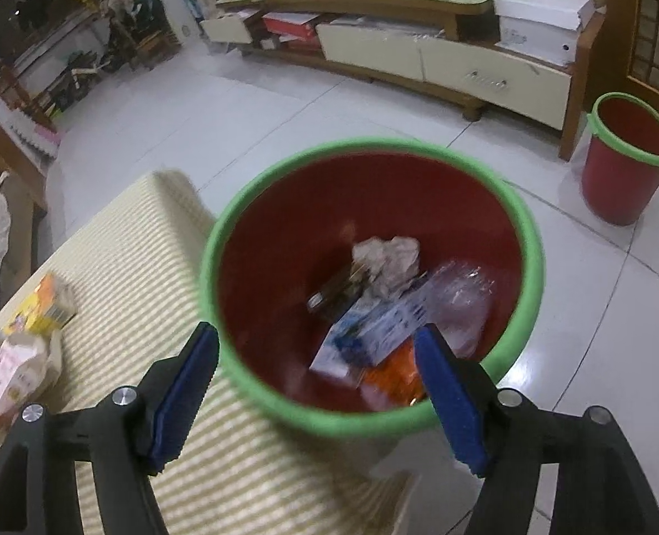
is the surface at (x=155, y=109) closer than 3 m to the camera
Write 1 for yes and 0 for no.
1
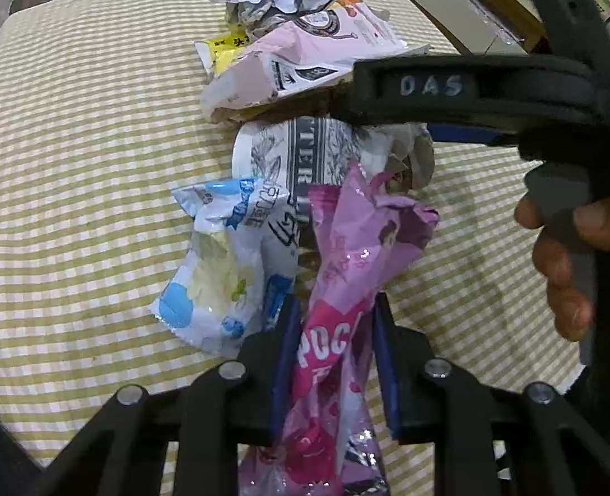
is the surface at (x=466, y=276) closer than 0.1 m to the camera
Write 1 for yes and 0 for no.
0
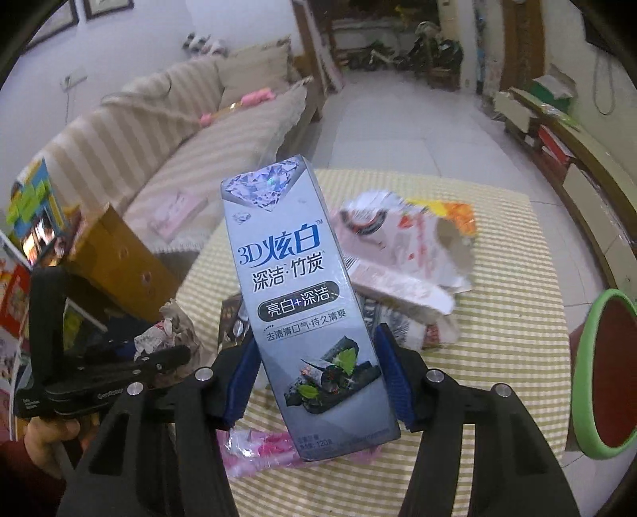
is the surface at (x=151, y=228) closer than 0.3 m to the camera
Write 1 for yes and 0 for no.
0
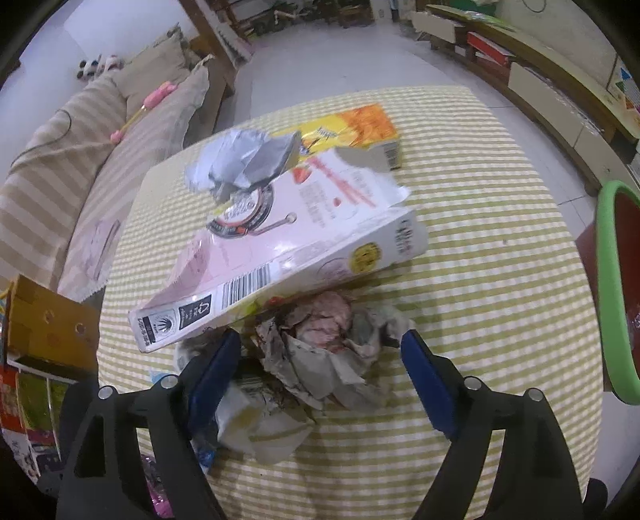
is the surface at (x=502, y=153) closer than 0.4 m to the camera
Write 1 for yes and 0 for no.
1
